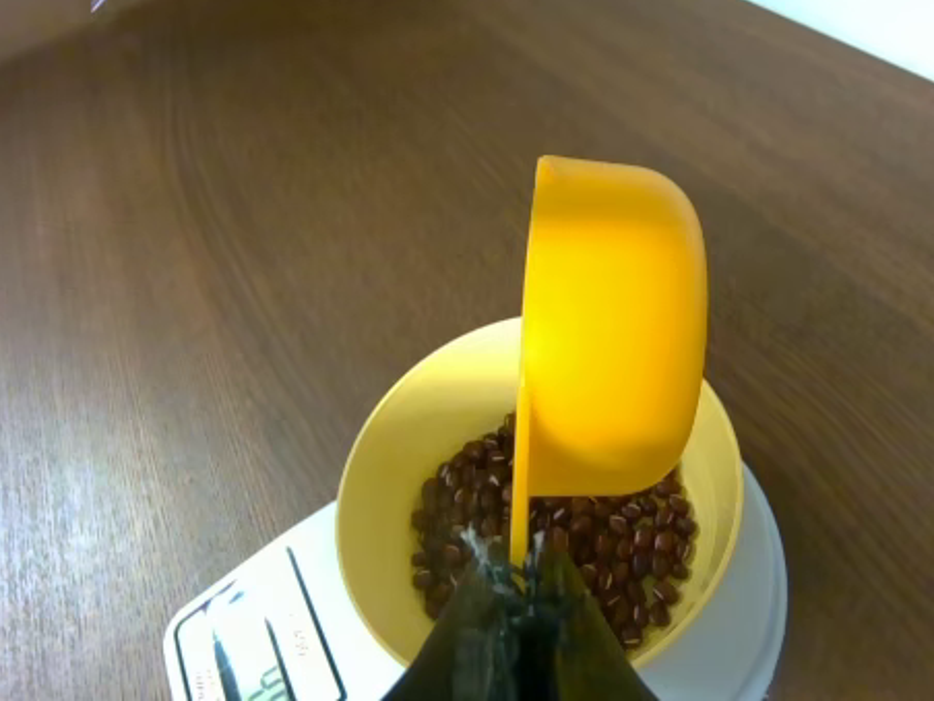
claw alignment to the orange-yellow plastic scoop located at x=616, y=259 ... right: 1 cm and up: 4 cm
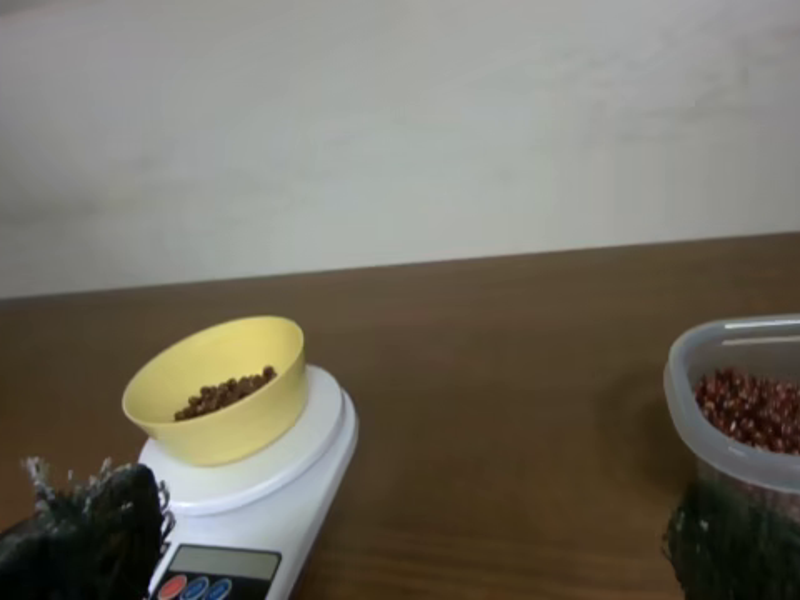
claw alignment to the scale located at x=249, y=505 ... left: 11 cm and down: 17 cm
